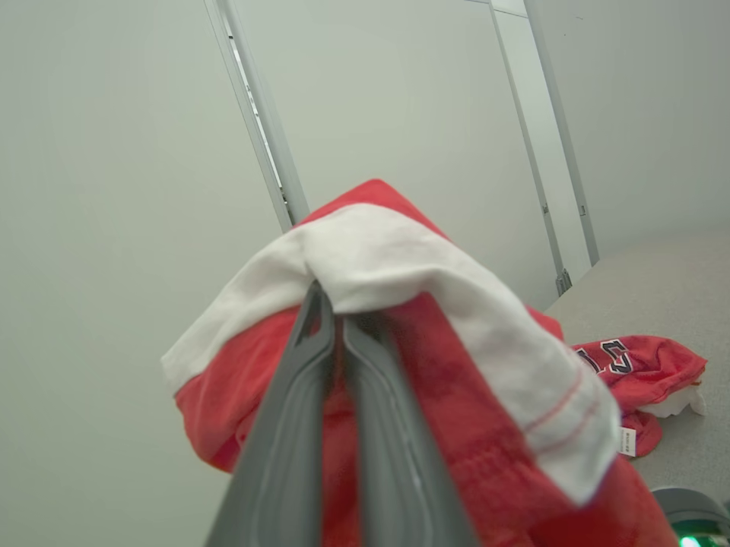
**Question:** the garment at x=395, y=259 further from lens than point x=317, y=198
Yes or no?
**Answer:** no

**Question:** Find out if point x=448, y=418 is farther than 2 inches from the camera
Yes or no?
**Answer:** yes

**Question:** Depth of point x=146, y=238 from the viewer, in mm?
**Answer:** 571 millimetres

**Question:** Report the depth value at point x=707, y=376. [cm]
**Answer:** 46.2 centimetres

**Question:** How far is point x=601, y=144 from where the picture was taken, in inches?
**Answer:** 49.3 inches

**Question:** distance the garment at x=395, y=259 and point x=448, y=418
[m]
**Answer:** 0.036 metres

